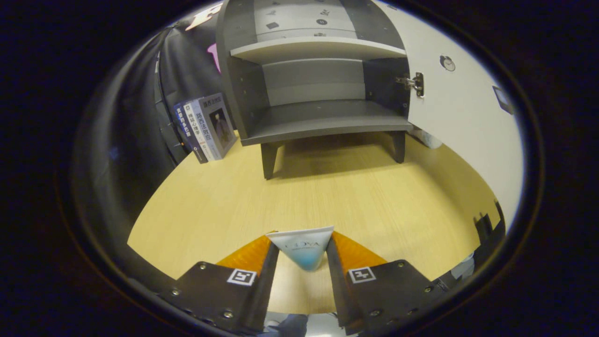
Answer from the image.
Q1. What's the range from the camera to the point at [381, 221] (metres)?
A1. 0.235

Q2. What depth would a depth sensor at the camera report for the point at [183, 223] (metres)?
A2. 0.283

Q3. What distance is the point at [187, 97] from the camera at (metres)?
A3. 0.506

